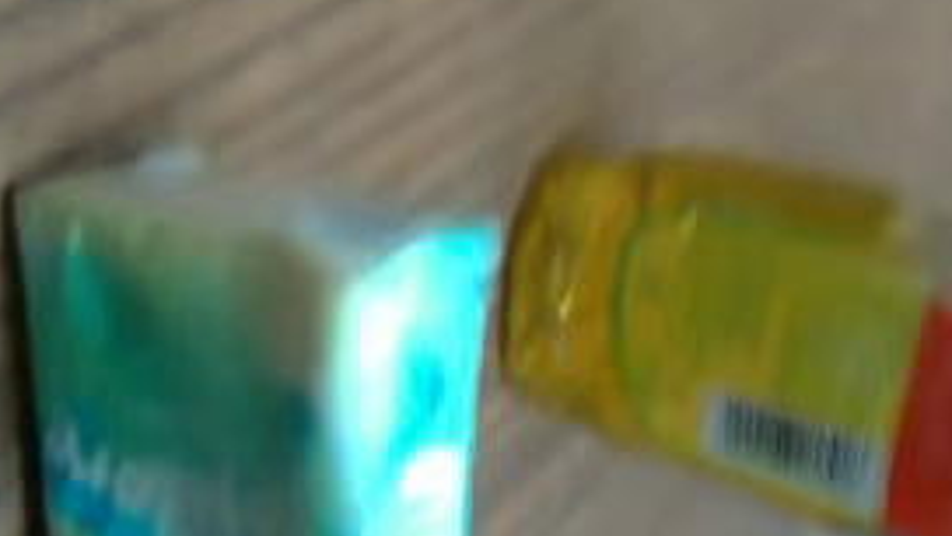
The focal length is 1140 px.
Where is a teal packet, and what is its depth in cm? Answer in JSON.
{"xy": [257, 320], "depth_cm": 11.3}
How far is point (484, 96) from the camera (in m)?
0.205
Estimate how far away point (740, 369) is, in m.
0.200
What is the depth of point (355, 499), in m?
0.115
